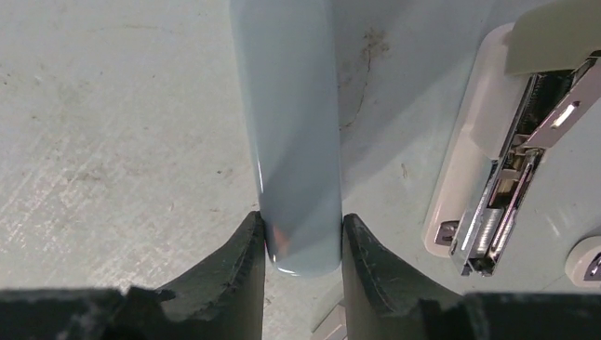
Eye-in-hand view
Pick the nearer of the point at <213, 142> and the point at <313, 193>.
The point at <313, 193>.
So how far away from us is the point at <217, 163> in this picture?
0.167 meters.
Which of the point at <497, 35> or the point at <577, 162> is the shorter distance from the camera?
The point at <497, 35>.
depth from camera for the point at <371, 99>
0.156 meters.
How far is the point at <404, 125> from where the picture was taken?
0.163 meters.
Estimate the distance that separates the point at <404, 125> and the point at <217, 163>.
0.078 meters.
